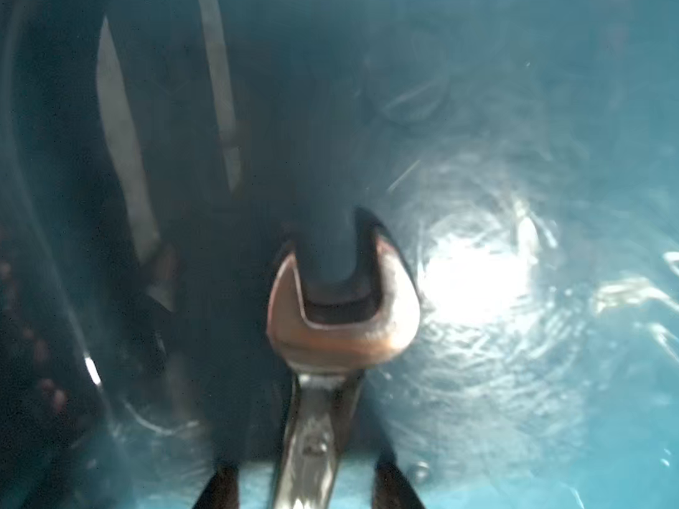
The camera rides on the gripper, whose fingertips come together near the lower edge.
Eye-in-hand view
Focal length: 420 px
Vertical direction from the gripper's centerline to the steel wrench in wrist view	up
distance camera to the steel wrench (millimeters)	77
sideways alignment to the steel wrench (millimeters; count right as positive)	4
